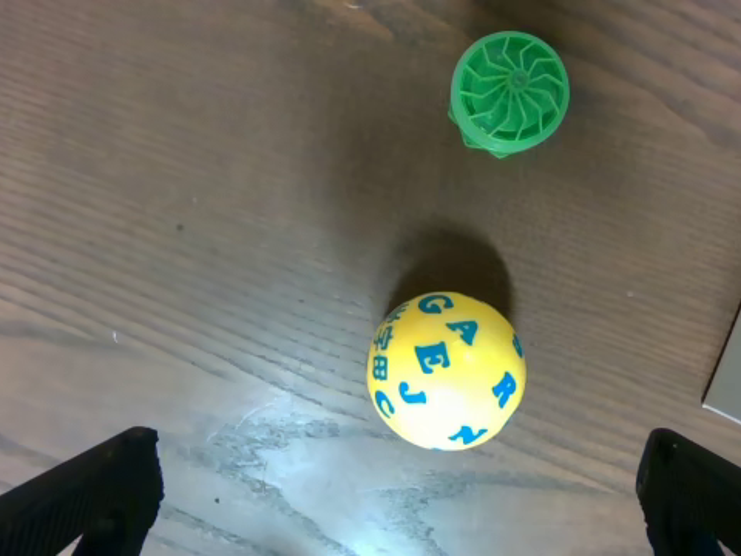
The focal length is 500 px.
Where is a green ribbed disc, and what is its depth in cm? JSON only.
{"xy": [508, 93], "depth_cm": 21.7}
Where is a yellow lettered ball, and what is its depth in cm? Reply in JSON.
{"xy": [446, 371], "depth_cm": 18.3}
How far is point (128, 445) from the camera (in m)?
0.09
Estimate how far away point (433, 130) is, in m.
0.24
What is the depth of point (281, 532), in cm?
24.9
